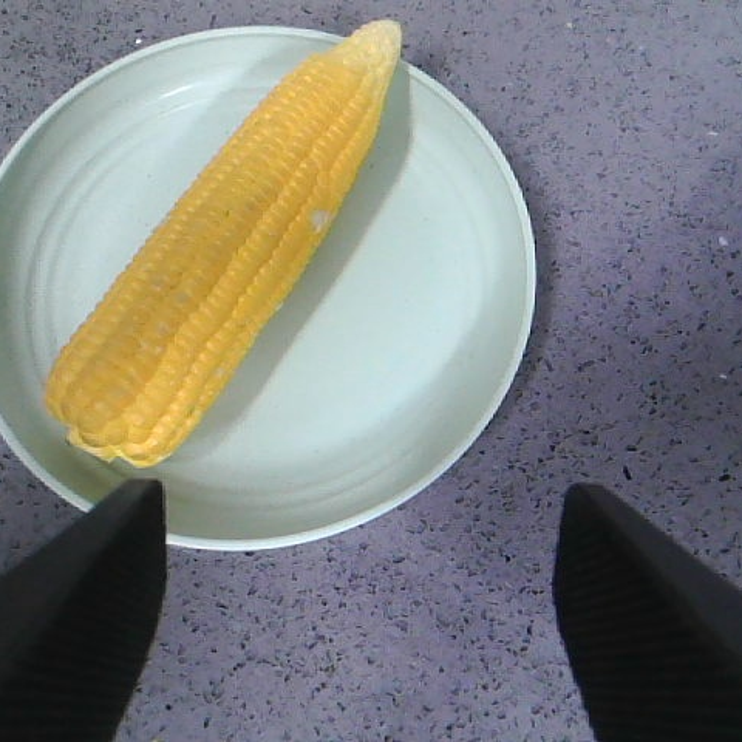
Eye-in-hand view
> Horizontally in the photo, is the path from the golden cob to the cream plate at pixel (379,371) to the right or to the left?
right
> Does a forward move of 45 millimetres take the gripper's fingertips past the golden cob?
nope
